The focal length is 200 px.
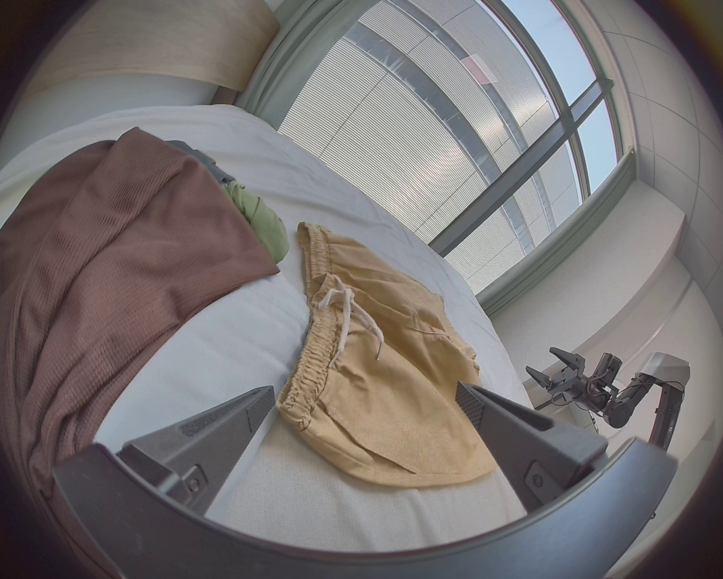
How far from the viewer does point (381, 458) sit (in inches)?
6.21

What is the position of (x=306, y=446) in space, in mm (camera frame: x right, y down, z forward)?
(-46, 130, 133)

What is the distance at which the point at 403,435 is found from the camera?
0.634 feet

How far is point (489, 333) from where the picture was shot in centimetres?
91.1

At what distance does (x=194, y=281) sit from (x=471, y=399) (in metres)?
0.19

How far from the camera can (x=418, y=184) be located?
1131 mm

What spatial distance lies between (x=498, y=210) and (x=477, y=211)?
20.0 centimetres

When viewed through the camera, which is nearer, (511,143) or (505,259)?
(511,143)

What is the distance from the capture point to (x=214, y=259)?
0.448 feet

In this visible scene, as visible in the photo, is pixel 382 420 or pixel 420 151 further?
pixel 420 151

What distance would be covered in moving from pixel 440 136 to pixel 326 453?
1.41 m

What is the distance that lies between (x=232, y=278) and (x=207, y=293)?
2.5 cm

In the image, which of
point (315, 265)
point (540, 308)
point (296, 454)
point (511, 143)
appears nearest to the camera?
point (296, 454)

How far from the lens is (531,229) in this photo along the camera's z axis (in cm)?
130.2

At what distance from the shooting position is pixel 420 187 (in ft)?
3.77

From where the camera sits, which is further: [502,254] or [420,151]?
[502,254]

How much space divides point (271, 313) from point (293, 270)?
0.11 m

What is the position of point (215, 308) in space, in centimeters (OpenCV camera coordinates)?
(-10.6, 1.3, 12.0)

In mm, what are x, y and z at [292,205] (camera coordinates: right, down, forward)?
(-138, -171, 360)

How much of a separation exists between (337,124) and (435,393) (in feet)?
4.01

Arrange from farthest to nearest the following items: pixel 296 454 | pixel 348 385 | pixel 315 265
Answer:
pixel 315 265
pixel 348 385
pixel 296 454

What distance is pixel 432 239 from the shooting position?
143.7 cm

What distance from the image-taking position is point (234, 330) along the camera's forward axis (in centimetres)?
12.5
